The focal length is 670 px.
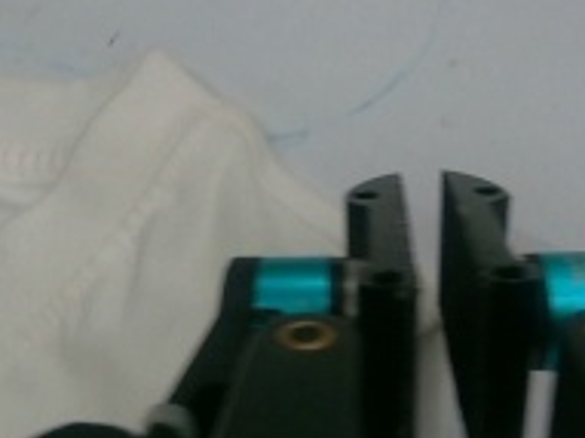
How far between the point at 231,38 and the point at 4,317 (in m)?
0.081

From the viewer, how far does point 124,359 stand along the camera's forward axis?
0.123 metres

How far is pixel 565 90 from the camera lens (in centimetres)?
13.8

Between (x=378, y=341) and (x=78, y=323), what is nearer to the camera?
(x=378, y=341)

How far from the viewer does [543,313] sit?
7.8 cm

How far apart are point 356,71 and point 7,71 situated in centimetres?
8.9

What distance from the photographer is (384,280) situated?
8.1 cm

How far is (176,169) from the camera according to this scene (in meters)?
0.149

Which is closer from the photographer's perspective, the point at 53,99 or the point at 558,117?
the point at 558,117

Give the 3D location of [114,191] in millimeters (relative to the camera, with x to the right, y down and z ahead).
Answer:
(-38, -6, 150)

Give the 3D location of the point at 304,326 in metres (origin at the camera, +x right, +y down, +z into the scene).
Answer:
(0.002, 0.012, 0.073)

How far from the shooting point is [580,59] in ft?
0.463

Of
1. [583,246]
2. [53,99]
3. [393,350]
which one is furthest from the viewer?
[53,99]

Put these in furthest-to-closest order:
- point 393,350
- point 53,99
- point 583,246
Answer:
1. point 53,99
2. point 583,246
3. point 393,350

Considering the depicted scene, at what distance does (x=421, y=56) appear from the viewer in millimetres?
150

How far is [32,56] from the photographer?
0.177 meters

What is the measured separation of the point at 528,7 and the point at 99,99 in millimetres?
103

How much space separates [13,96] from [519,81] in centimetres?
12.1

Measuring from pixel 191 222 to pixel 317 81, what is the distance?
0.043 metres

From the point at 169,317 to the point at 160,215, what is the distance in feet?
0.077

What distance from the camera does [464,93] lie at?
14.3 cm

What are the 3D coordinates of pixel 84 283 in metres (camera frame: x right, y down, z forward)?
(-0.042, 0.013, 0.140)

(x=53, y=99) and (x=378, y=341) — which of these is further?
(x=53, y=99)
